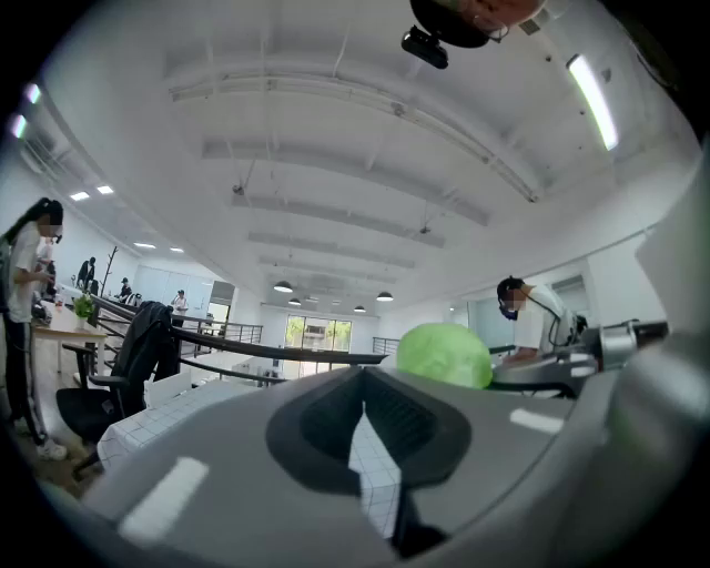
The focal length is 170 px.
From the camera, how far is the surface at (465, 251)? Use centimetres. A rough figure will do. 374 centimetres
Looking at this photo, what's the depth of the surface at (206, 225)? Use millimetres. 2836 millimetres
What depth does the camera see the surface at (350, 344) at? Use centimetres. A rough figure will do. 618 centimetres
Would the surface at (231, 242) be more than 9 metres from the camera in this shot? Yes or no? no
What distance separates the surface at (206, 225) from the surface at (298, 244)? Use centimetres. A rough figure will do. 237 centimetres
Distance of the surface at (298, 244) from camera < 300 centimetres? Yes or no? no
